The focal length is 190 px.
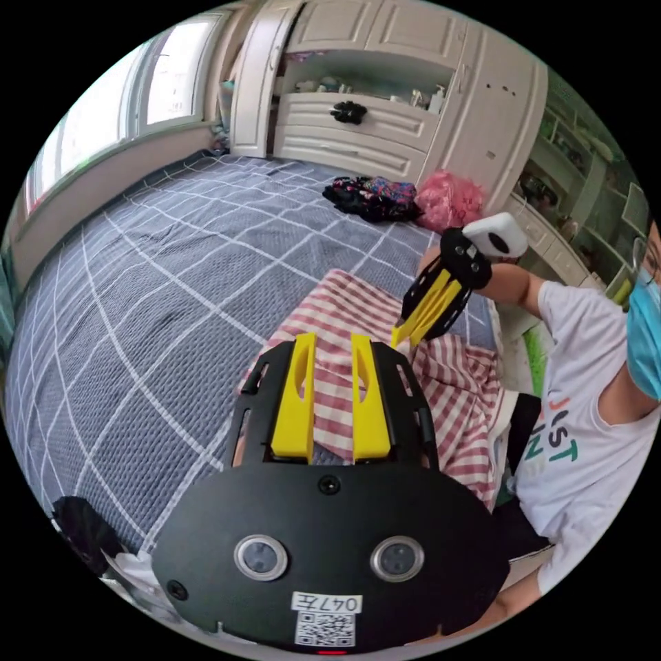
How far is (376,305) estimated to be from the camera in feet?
1.187

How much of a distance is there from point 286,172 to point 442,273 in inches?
44.41

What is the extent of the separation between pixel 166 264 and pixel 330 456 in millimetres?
527

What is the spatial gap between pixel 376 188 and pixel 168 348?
833 mm

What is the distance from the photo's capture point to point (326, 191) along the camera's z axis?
681mm

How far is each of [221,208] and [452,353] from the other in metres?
0.779

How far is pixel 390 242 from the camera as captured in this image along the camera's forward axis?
1.787 feet

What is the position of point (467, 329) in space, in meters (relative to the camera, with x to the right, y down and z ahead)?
(0.324, -0.015, 0.397)

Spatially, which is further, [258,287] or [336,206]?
[336,206]

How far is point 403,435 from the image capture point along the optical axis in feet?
0.213

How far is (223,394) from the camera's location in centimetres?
22.8

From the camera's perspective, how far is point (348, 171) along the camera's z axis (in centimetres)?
84.2

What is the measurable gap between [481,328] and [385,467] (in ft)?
1.718

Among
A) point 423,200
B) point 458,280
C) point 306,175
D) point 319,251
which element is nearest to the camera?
point 458,280

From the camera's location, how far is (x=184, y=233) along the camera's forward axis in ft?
1.370

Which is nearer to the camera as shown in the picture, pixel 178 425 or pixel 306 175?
pixel 178 425

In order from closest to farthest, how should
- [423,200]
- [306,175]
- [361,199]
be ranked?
[361,199] < [423,200] < [306,175]

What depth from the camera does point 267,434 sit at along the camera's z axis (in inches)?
2.53

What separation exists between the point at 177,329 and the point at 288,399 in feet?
1.004

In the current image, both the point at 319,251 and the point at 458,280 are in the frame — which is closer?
the point at 458,280

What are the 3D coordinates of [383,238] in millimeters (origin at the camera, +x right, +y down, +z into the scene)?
(158, -304, 550)

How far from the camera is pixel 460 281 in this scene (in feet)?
0.591

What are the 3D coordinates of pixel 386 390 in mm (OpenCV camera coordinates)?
(24, 25, 82)
